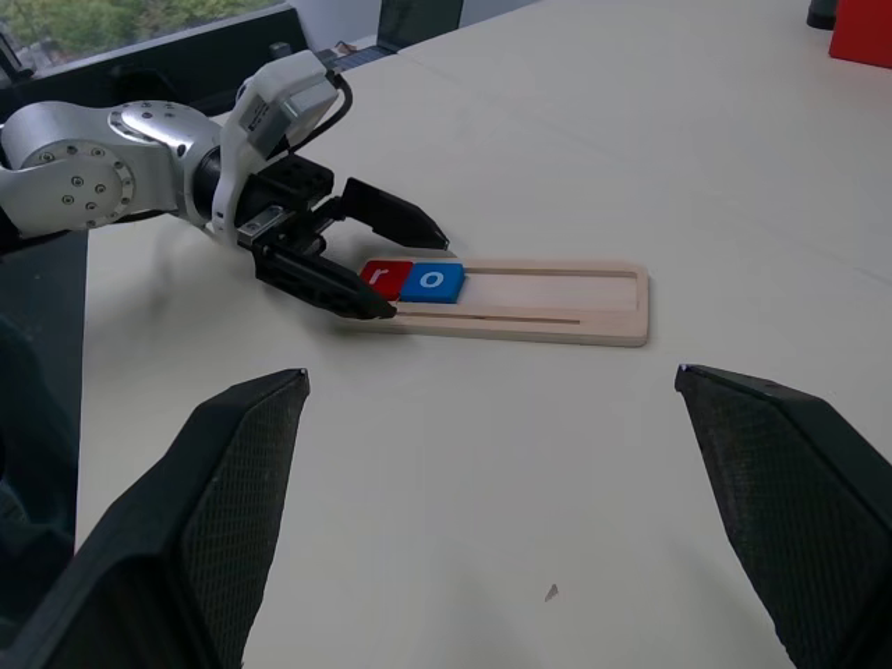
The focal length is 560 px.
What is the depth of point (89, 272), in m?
0.398
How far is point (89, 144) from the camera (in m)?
0.287
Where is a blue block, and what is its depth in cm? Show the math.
Position in the image: (435, 282)
Edges: (404, 283), (462, 283)
Size in pixels = 462 - 404 = 58 px
Actual size: about 3.2 cm
Distance from the camera = focal length * actual size / size in pixels = 560 * 3.2 / 58 = 30.9 cm
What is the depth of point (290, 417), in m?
0.093
